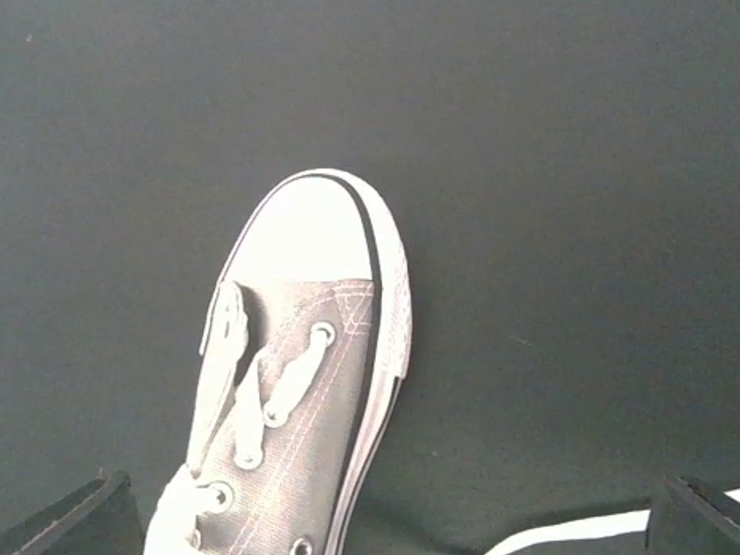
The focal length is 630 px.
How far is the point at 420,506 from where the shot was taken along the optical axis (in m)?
0.235

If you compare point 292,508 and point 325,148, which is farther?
point 325,148

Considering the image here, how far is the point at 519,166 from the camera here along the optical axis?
0.918 feet

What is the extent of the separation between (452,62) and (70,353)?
250mm

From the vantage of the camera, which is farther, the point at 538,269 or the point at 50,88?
the point at 50,88

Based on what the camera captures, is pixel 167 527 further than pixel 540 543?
No

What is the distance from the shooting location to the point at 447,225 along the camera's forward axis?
0.920ft

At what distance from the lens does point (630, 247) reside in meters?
0.247

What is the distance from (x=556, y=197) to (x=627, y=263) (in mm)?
42

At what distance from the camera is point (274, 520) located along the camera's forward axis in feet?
0.654

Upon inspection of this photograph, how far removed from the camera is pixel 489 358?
0.249 metres

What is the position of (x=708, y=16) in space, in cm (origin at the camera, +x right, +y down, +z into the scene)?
(15.1, -11.6, 27.7)

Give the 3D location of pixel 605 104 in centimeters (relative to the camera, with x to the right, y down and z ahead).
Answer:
(10.5, -7.7, 27.7)

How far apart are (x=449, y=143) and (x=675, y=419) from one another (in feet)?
0.513

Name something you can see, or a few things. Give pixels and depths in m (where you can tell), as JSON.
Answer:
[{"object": "sneaker", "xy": [295, 420], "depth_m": 0.213}, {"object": "lace", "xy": [586, 528]}]

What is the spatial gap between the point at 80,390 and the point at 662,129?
11.92 inches

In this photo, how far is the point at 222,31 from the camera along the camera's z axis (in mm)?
391

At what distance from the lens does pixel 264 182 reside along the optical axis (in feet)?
1.077
